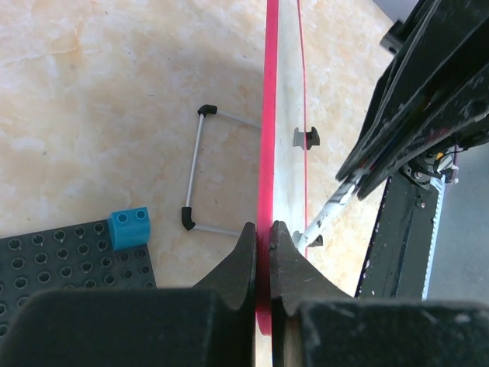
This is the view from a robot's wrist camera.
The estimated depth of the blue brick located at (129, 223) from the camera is 11.7in.
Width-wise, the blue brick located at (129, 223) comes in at 1.3in.
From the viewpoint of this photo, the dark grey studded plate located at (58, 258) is 11.3in away.
